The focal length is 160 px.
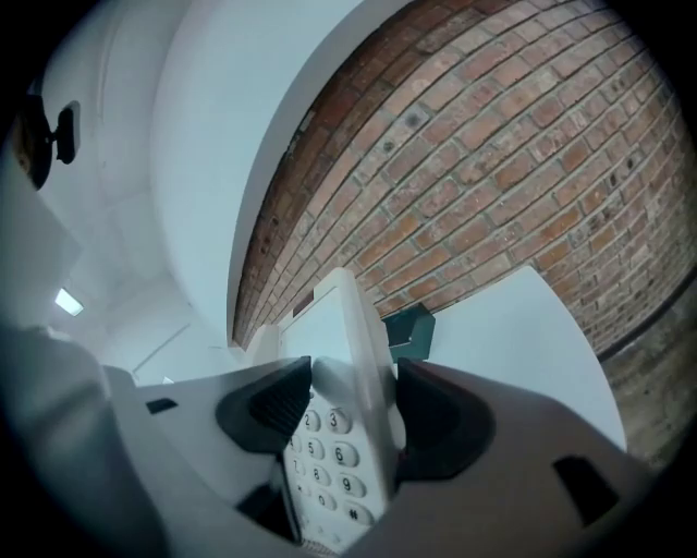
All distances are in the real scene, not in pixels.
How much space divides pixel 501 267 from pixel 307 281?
2.237ft

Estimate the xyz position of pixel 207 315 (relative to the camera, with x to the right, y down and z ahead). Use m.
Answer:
(-1.742, 0.441, 1.609)

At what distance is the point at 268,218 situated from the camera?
616mm

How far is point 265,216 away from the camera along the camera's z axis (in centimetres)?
61.7

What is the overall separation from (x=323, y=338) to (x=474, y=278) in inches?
18.27

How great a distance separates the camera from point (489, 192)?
28.5 cm

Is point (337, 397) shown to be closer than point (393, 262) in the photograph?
Yes

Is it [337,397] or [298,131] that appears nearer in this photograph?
[337,397]

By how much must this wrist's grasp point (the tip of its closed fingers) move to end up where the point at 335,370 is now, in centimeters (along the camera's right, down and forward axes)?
(-0.1, -0.1, -1.9)

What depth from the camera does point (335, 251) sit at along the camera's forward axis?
0.55 m

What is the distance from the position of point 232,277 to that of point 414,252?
88.5cm

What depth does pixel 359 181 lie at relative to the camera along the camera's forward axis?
0.41 m

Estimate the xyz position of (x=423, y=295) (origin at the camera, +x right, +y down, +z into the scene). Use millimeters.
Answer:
(226, 52, 490)

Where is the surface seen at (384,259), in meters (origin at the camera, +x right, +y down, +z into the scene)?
(0.103, -0.059, 0.490)

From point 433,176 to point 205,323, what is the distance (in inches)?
120.75

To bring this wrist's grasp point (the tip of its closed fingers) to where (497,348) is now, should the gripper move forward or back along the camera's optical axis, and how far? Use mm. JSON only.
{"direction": "forward", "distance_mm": 142}

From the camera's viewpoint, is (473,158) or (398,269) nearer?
(473,158)

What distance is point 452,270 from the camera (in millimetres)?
413

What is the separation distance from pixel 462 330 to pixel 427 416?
38.8cm

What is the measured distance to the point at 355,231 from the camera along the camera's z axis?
0.49 meters

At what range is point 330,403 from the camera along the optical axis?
0.266ft

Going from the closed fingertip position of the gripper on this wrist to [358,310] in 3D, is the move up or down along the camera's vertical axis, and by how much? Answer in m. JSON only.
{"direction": "up", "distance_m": 0.035}

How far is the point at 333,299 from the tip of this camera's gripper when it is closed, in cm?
4.0

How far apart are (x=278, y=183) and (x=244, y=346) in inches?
92.98

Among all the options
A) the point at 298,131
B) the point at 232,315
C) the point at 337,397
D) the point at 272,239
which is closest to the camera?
the point at 337,397

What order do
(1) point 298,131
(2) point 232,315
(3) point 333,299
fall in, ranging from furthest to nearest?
(2) point 232,315
(1) point 298,131
(3) point 333,299

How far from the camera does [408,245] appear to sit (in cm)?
43.7
